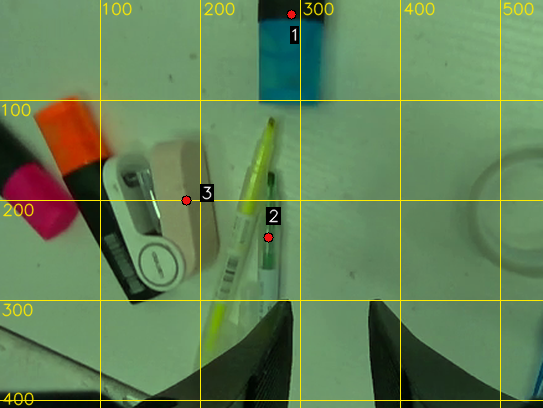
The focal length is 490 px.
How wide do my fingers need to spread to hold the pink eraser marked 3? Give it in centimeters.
2.5
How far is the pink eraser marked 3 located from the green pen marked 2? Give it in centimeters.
4.0
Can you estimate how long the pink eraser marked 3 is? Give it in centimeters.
6.0
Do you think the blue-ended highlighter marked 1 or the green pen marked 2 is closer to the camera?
blue-ended highlighter
